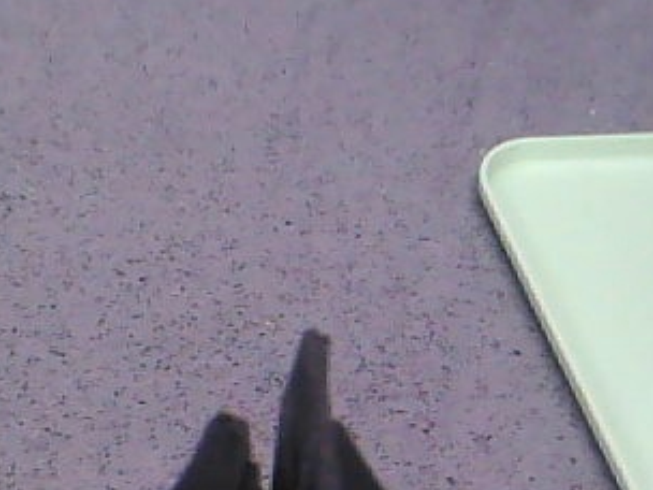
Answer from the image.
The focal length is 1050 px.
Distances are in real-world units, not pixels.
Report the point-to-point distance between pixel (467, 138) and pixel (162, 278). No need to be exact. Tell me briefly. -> Around 182mm, point to point.
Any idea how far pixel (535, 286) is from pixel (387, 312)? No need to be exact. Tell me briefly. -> Roughly 61mm.
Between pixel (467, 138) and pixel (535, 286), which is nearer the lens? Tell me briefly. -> pixel (535, 286)
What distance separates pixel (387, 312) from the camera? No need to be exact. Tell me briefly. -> 428mm or so.
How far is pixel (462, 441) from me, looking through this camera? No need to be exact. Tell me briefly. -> About 380mm.
